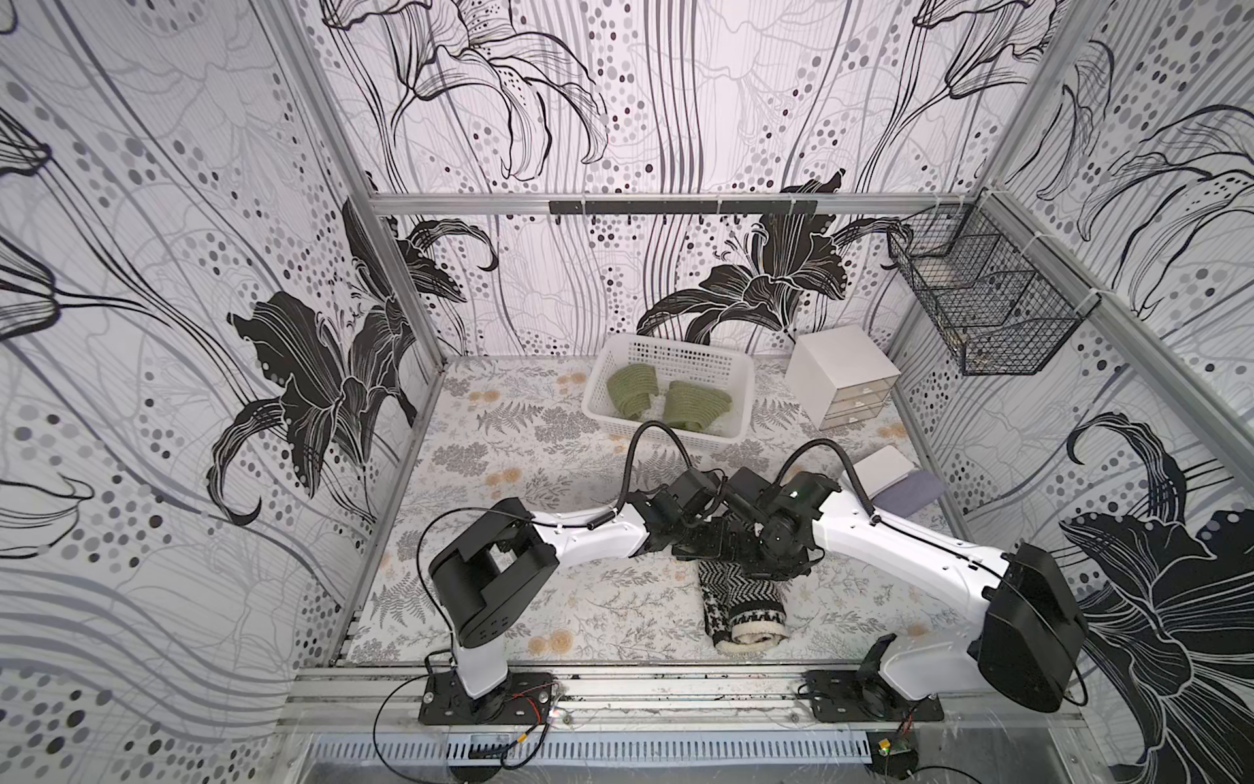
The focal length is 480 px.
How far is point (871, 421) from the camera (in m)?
1.11
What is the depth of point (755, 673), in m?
0.79
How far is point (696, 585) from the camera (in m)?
0.86
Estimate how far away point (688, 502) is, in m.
0.69
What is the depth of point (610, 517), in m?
0.58
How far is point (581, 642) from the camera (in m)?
0.81
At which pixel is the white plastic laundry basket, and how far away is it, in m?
(705, 392), 1.053 m
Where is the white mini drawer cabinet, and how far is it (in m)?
(840, 376), 0.999 m
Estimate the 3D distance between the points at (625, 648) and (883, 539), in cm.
49.1
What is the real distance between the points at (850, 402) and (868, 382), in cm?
6.3
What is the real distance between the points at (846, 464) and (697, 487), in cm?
20.4
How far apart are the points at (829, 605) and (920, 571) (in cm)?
41.3
